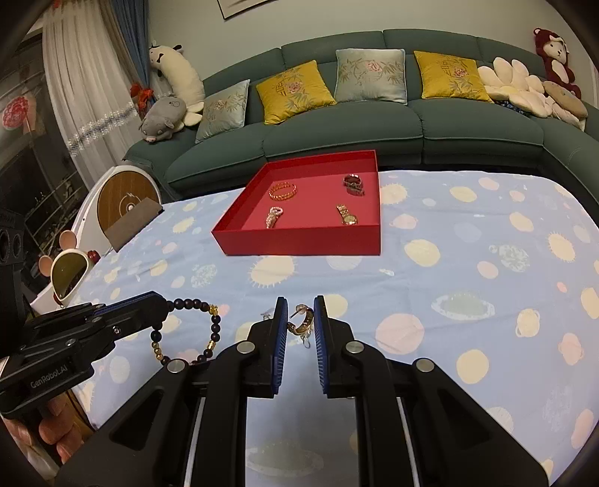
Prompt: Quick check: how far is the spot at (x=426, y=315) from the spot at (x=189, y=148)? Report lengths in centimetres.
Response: ~165.0 cm

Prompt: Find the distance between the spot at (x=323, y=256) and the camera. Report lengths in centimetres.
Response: ~30.3 cm

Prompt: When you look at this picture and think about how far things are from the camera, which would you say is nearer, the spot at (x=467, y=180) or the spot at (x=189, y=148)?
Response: The spot at (x=467, y=180)

